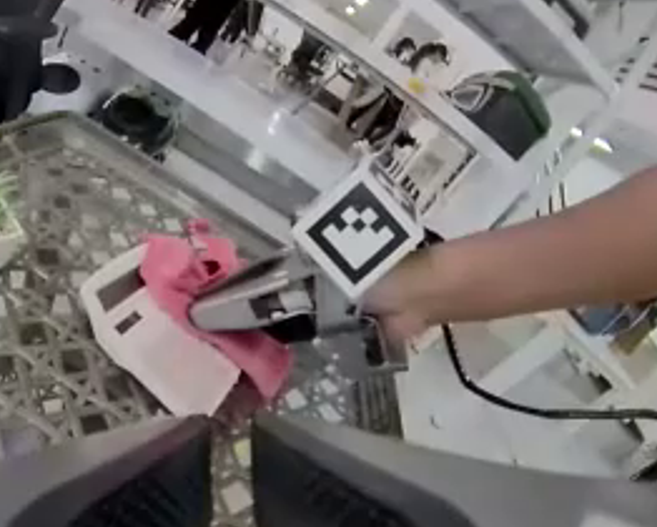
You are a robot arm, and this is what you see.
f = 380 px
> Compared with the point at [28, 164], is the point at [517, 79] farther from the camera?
Yes
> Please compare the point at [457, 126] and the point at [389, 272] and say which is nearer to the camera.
The point at [389, 272]
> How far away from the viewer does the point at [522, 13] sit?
1.019 m
